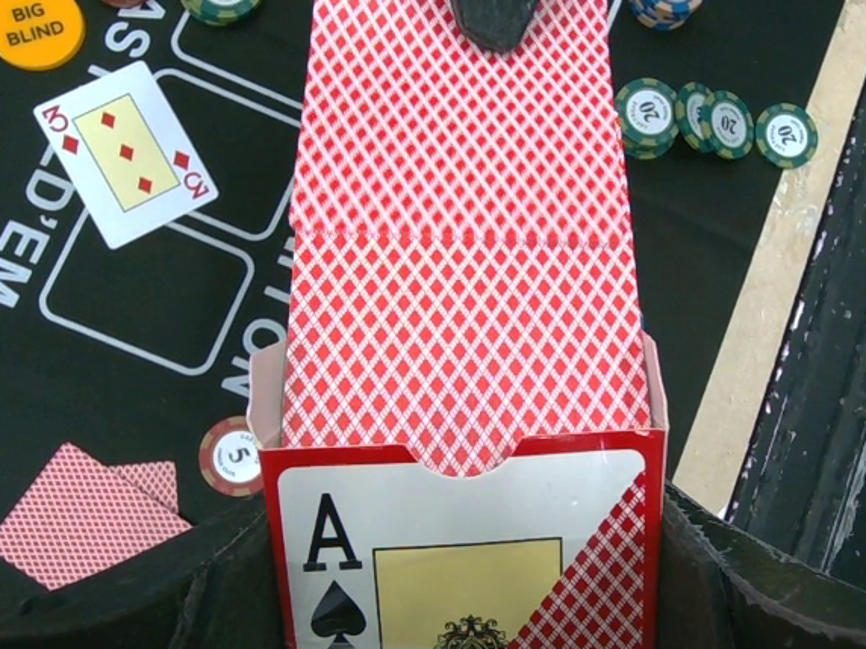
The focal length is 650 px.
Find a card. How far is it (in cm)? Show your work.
Pixel: (109, 124)
Opposite edges: (87, 83), (165, 223)
Span in the image = √((165 − 87)² + (223 − 83)²) = 160 px
Physical span ≈ 8.8 cm
Depth = focal length × physical span ÷ span in the image = 650 × 8.8 ÷ 160 = 35.8 cm
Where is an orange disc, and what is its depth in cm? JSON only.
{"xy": [34, 41], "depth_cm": 34.4}
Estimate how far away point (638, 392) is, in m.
0.111
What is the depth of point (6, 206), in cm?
33.7
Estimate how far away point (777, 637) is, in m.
0.071
